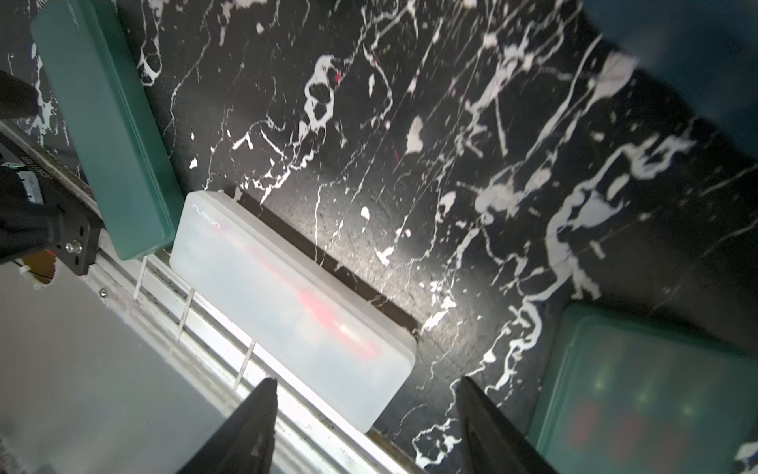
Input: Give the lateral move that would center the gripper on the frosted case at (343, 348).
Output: That's 0.7 inches left.
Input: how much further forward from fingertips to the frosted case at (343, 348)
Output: Around 2.5 inches forward.
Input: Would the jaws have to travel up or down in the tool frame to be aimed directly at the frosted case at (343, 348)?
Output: It's down.
